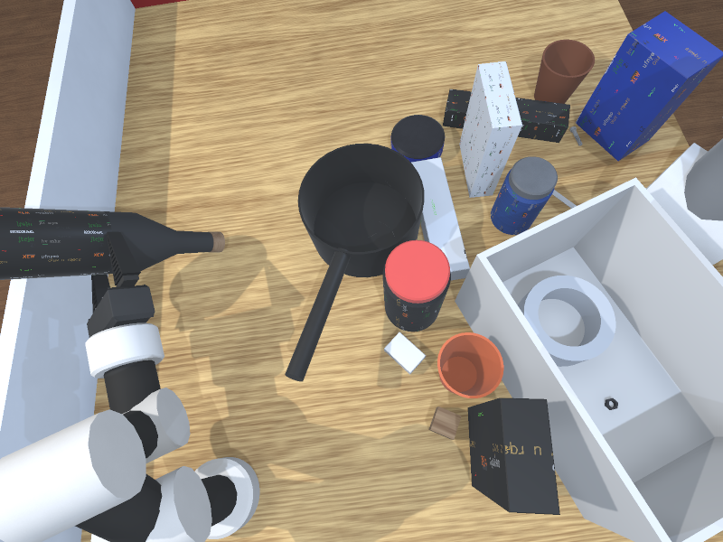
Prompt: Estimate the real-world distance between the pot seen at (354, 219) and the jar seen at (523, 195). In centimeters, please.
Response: 24.8 centimeters

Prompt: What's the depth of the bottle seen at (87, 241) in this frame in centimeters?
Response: 46.6 centimeters

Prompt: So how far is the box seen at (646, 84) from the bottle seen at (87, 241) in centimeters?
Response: 71.6 centimeters

